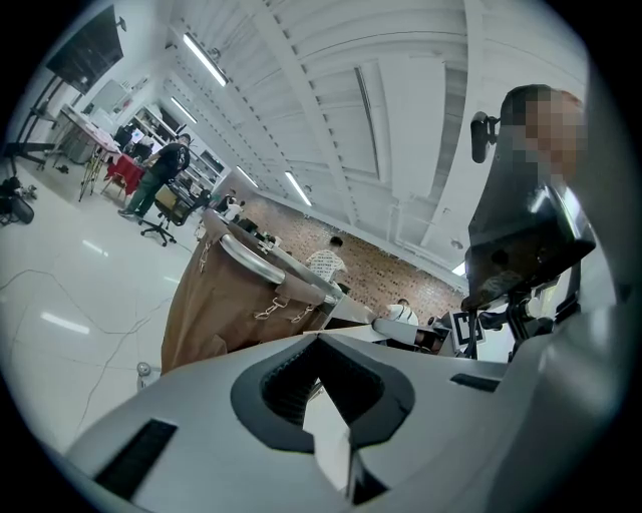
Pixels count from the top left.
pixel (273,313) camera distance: 260 mm
